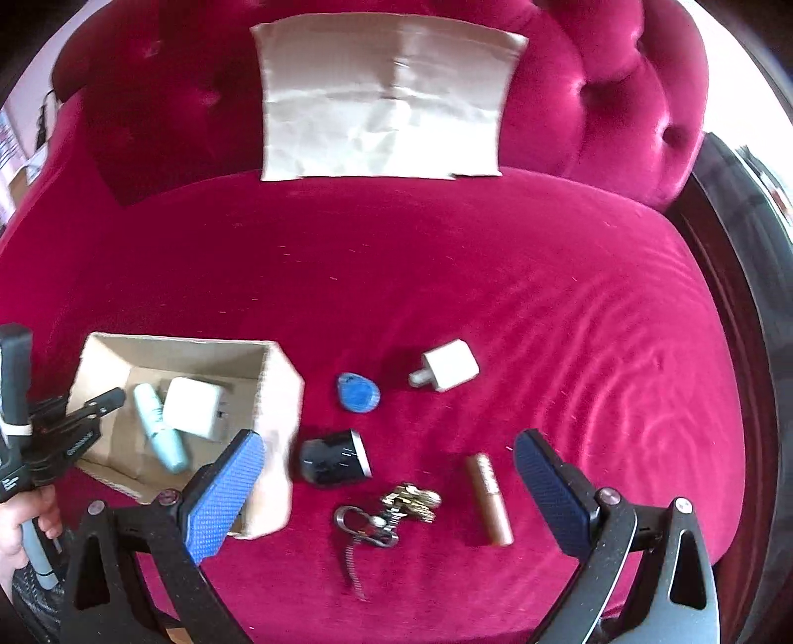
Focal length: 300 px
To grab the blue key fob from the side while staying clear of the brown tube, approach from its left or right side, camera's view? left
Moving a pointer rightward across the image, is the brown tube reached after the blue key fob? yes
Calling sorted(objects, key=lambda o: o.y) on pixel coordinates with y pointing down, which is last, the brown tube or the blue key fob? the brown tube
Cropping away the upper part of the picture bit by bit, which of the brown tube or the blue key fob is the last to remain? the brown tube
